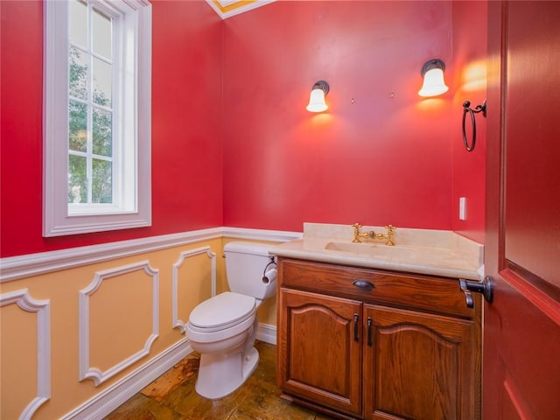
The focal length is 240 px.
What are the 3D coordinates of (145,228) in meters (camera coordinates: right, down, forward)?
(-0.85, 0.12, 1.55)

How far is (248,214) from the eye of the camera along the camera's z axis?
2.12m

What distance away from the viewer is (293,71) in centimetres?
193

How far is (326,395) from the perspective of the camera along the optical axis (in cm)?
125

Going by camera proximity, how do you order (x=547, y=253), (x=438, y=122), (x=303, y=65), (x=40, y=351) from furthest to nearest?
(x=303, y=65) → (x=438, y=122) → (x=40, y=351) → (x=547, y=253)

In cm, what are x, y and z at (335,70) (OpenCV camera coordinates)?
(41, -103, 180)

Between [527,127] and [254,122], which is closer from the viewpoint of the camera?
[527,127]

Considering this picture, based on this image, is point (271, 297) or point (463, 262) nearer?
point (463, 262)

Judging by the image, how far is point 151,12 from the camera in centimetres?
154

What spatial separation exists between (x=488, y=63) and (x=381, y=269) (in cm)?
83

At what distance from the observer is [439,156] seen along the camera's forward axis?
5.03 ft

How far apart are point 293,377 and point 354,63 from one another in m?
2.06

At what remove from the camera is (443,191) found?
1.53 metres

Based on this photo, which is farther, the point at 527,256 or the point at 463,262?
the point at 463,262

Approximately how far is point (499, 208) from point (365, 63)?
154cm

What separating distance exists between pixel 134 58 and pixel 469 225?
6.94 feet

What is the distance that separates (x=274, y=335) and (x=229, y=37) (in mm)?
2578

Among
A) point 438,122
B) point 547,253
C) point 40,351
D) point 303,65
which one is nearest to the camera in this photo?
point 547,253

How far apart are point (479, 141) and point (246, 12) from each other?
6.73 ft

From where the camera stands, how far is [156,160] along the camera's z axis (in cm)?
161

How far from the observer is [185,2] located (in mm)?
1788

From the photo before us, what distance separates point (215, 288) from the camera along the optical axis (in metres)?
2.12

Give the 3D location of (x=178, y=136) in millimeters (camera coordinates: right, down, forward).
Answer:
(-738, -529, 1771)
